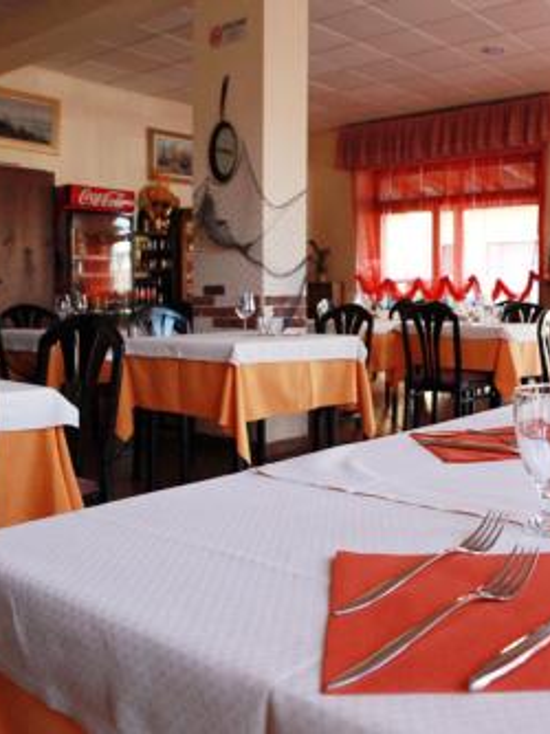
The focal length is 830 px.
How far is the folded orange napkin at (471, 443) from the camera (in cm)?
114.7
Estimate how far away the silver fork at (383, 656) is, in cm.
56.4
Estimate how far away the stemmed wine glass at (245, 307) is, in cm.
419.7
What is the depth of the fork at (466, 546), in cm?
67.7
